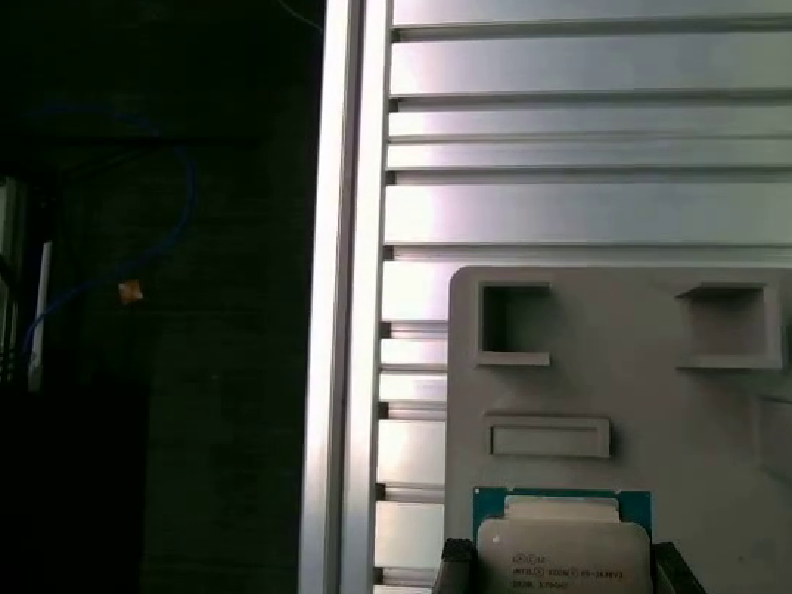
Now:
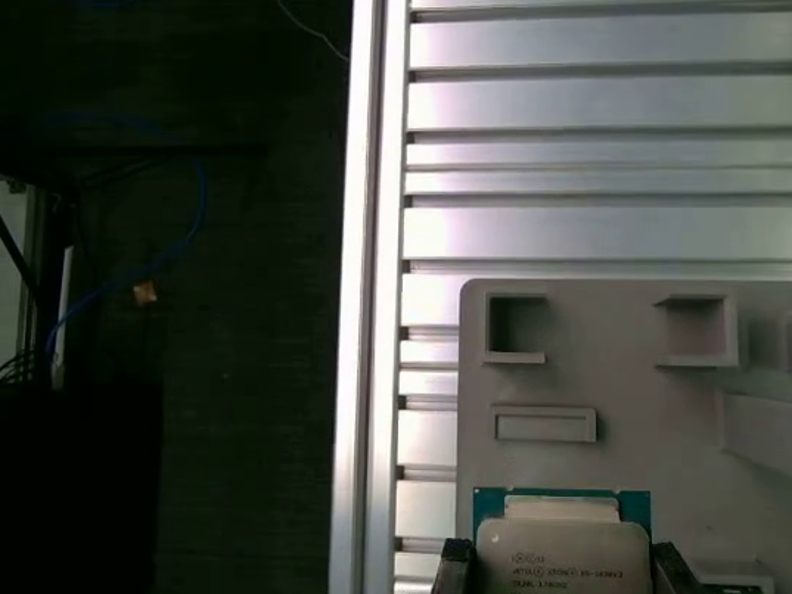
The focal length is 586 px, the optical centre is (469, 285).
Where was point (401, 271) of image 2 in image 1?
[383, 258]
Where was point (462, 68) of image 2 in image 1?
[450, 25]
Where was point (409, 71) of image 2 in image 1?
[392, 29]
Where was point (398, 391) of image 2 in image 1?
[379, 397]
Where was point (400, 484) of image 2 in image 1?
[380, 504]
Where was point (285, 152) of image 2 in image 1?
[276, 144]
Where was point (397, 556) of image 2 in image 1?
[376, 588]
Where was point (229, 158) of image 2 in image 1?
[218, 151]
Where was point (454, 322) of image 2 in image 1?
[443, 316]
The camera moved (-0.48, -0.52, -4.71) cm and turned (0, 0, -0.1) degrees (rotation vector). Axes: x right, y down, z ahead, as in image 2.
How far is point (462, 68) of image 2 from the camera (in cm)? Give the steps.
Same point in image 1: (450, 25)
Lens distortion: small
Without the rotation = (450, 25) rotated by (0, 0, 0.1) degrees = (450, 25)
Parallax in y = 25 - 68 = -43 px
Pixels from centre = 25 - 285 = -260 px
Depth = (focal length * move down - pixels from centre * move ahead) / parallax = (586 * (-0.52) - (-260) * (-4.71)) / (-43) = (-304.72 - 1224.6) / (-43) = -1529.32 / (-43) = 35.6 cm
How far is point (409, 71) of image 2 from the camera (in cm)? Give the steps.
Same point in image 1: (392, 29)
Lens distortion: small
Without the rotation = (392, 29) rotated by (0, 0, 0.1) degrees = (392, 29)
Parallax in y = 29 - 71 = -42 px
Pixels from centre = 29 - 285 = -256 px
Depth = (focal length * move down - pixels from centre * move ahead) / parallax = (586 * (-0.52) - (-256) * (-4.71)) / (-42) = (-304.72 - 1205.76) / (-42) = -1510.48 / (-42) = 36.0 cm
